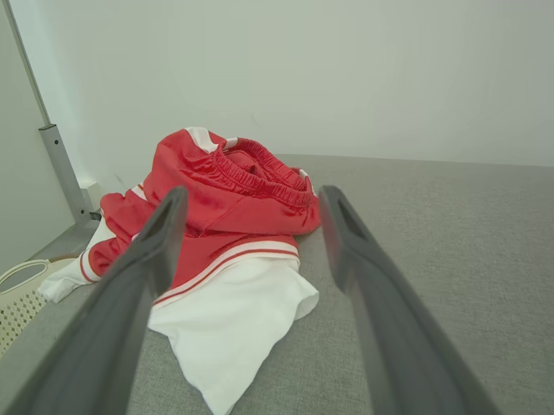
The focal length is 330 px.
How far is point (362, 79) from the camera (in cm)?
65.1
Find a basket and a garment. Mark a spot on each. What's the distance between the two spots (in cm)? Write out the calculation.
Basket: at (3, 310), depth ≈ 66.7 cm
Garment: at (232, 303), depth ≈ 26.6 cm
Difference across the image ≈ 53.5 cm
Depth difference = 66.7 − 26.6 = 40.1 cm
Total distance = √(difference across the image² + depth difference²) = √(53.5² + 40.1²) = 66.9 cm
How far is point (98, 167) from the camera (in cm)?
102.7
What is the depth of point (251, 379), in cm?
22.1
